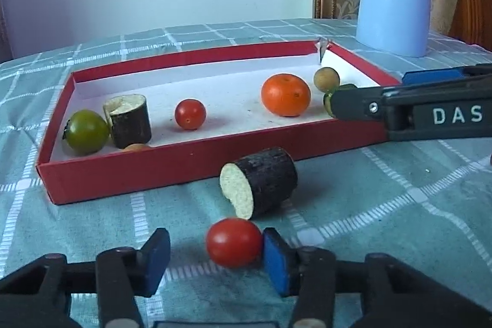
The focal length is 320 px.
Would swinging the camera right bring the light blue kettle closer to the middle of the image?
yes

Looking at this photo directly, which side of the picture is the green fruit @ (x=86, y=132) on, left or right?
left

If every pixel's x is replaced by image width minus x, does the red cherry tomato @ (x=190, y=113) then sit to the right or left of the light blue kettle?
right

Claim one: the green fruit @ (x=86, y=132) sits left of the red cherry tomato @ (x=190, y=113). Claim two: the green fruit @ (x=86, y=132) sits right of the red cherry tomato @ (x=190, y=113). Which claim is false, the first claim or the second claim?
the second claim

